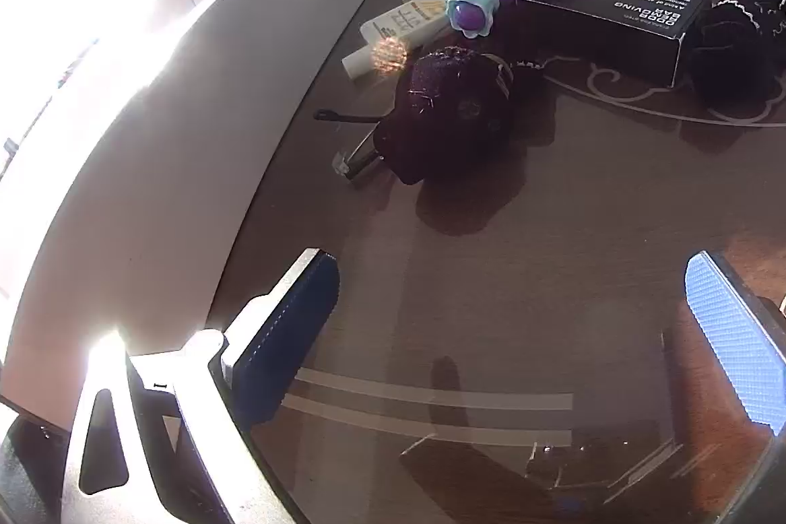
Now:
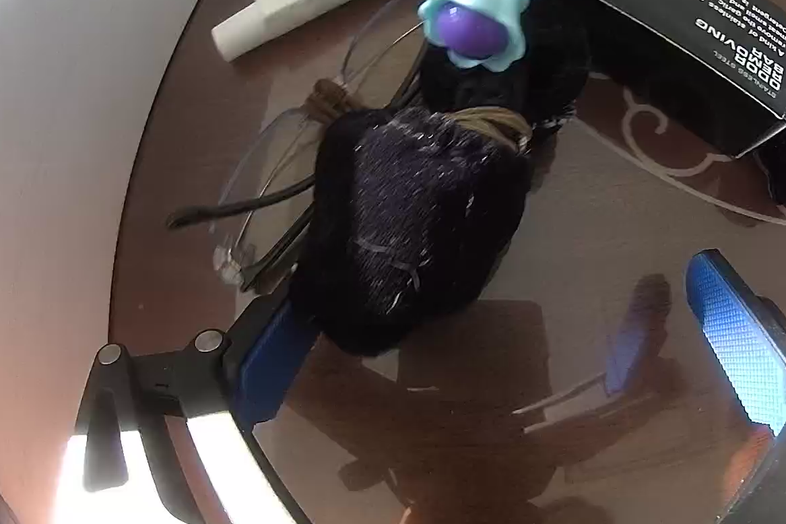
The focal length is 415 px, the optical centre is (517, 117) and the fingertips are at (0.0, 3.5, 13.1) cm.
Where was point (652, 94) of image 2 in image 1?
[605, 59]
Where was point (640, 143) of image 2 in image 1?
[598, 88]
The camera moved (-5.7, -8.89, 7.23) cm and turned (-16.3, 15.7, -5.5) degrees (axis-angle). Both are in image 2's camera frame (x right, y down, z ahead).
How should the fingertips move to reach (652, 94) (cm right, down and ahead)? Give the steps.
In image 1: (605, 59)
Lens distortion: small
Corrected for the turn = (605, 59) rotated by (16.3, -15.7, 5.5) degrees = (503, -64)
Parallax in y = -64 - 94 = -158 px
Pixels from centre = -64 - 117 = -181 px
Depth = (focal length · move down - pixels from centre · move ahead) / parallax = (415 · (-8.89) - (-181) · 7.23) / (-158) = (-3689.35 - (-1308.63)) / (-158) = -2380.72 / (-158) = 15.1 cm
Right of the camera ≈ 5.1 cm
Down from the camera ≈ -0.9 cm
Offset = (right, down, depth) - fingertips = (5.1, -0.9, 15.1) - (0.0, 3.5, 13.1) = (5.1, -4.4, 2.0) cm
Would the fingertips close on that exact spot? no
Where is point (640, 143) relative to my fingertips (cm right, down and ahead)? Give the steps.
In image 1: (598, 88)
Lens distortion: small
Corrected for the turn = (598, 88) rotated by (16.3, -15.7, 5.5) degrees = (492, -33)
Parallax in y = -33 - 143 = -176 px
Pixels from centre = -33 - 117 = -150 px
Depth = (focal length · move down - pixels from centre · move ahead) / parallax = (415 · (-8.89) - (-150) · 7.23) / (-176) = (-3689.35 - (-1084.5)) / (-176) = -2604.85 / (-176) = 14.8 cm
Right of the camera = (x - centre x) · depth / focal length = (640 - 517) · 14.8 / 415 = 4.4 cm
Down from the camera = (y - centre y) · depth / focal length = (143 - 117) · 14.8 / 415 = 0.9 cm
Offset = (right, down, depth) - fingertips = (4.4, 0.9, 14.8) - (0.0, 3.5, 13.1) = (4.4, -2.6, 1.7) cm
Would the fingertips close on that exact spot? no
